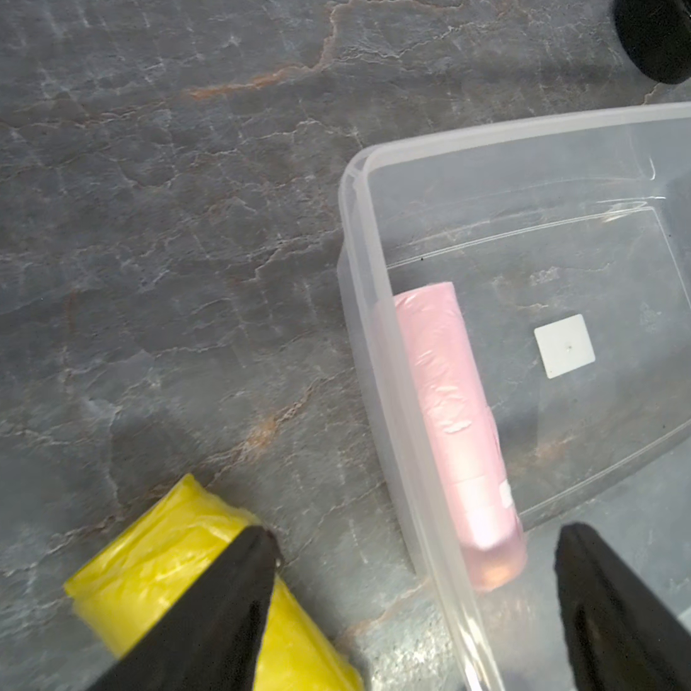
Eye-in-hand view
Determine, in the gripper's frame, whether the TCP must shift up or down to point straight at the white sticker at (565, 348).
down
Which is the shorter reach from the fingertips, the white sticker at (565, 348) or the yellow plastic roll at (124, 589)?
the yellow plastic roll
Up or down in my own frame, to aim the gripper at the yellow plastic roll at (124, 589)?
down
